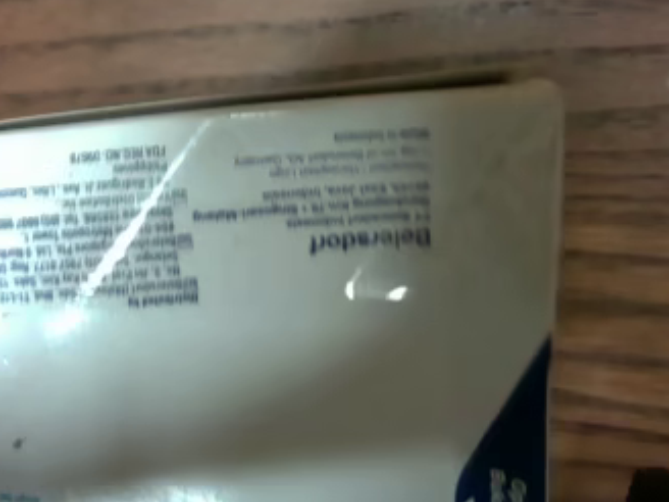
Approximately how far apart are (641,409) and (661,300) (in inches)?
0.79

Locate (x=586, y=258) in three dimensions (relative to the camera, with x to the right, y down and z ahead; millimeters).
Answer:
(42, 1, 114)

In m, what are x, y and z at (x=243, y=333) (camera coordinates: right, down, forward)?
(-0.011, 0.010, 0.077)

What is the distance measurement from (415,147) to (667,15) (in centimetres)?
5.7

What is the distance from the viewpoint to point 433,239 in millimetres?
77

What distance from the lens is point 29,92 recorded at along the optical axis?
11.5 cm

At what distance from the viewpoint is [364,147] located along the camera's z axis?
0.074 metres

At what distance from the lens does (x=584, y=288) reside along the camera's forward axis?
0.377ft

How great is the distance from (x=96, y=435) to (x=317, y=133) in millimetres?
45

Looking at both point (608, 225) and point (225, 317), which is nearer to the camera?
point (225, 317)

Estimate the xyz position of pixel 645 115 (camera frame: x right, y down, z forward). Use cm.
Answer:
(4.9, -2.1, 10.8)

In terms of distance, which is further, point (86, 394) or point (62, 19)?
point (62, 19)

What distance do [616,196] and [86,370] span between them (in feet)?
0.282

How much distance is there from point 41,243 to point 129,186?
0.013 meters

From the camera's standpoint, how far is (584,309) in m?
0.116

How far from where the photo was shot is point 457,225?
0.253 ft

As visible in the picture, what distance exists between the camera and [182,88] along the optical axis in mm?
113

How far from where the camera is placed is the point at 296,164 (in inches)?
2.89

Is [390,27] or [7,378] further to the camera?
[390,27]

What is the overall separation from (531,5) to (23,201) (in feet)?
0.263

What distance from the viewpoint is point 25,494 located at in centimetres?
8.2
